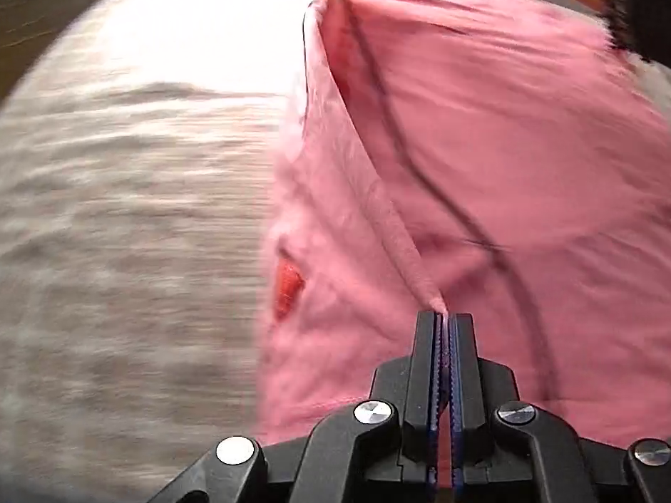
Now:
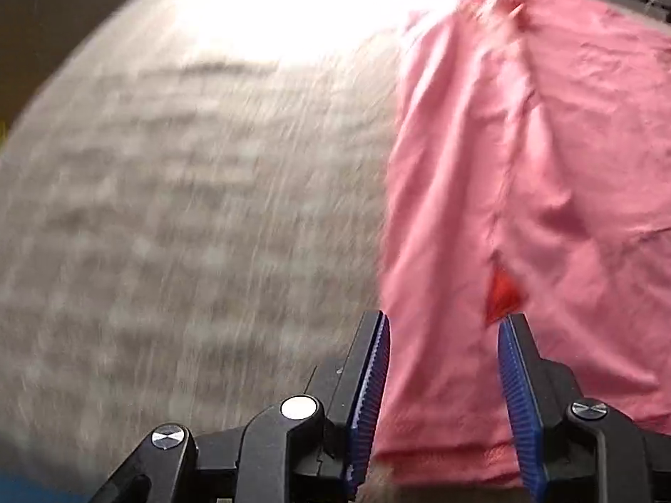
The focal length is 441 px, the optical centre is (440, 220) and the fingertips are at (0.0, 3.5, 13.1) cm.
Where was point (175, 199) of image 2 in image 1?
[131, 224]
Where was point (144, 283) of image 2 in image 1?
[108, 311]
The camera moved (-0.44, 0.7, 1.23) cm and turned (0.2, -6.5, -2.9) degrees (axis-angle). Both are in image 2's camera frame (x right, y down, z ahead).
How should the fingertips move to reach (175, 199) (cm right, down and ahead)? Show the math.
Match in image 1: (131, 224)
Lens distortion: too large to triangulate
Depth by eye ≈ 20.9 cm
Right of the camera ≈ -14.5 cm
Down from the camera ≈ -1.2 cm
Offset = (right, down, depth) - fingertips = (-14.5, -1.2, 20.9) - (0.0, 3.5, 13.1) = (-14.5, -4.7, 7.8) cm
Between the fingers? no
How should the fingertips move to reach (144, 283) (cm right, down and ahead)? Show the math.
Match in image 1: (108, 311)
Lens distortion: too large to triangulate
Depth by eye ≈ 17.4 cm
Right of the camera ≈ -14.1 cm
Down from the camera ≈ 3.0 cm
Offset = (right, down, depth) - fingertips = (-14.1, 3.0, 17.4) - (0.0, 3.5, 13.1) = (-14.1, -0.5, 4.3) cm
Between the fingers? no
